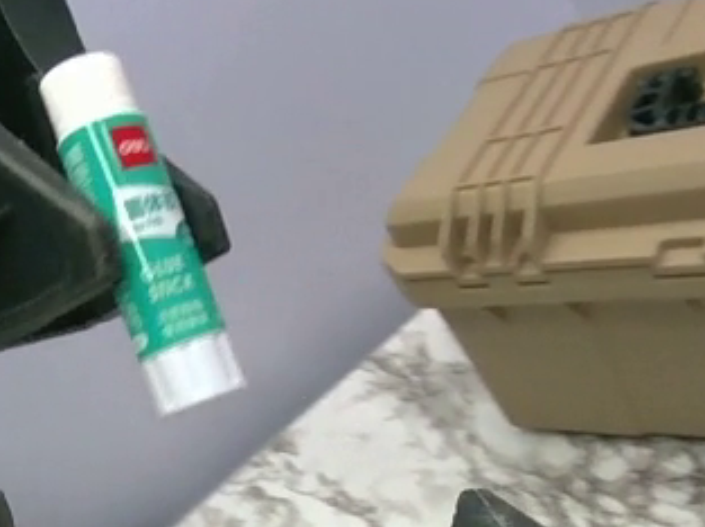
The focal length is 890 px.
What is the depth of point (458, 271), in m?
0.528
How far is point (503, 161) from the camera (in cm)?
52.2
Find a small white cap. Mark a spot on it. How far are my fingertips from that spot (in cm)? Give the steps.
Where the fingertips would meet: pixel (228, 514), depth ≈ 14.9 cm
Small white cap: pixel (88, 88), depth ≈ 17.1 cm
Ahead = object depth - fingertip depth = 17.1 - 14.9 = 2.2 cm
Right of the fingertips ≈ -2.8 cm
Down from the fingertips ≈ -8.0 cm
Straight-line distance = √(ahead² + right² + down²) = √(2.2² + (-2.8)² + (-8.0)²) = 8.8 cm
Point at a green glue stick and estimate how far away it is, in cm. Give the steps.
Position in the image: (109, 154)
Edge pixels: (73, 60), (205, 400)
Span in the image = √((205 - 73)² + (400 - 60)²) = 365 px
Physical span ≈ 7.1 cm
Depth = focal length × physical span / span in the image = 890 × 7.1 / 365 = 17.3 cm
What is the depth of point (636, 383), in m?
0.553
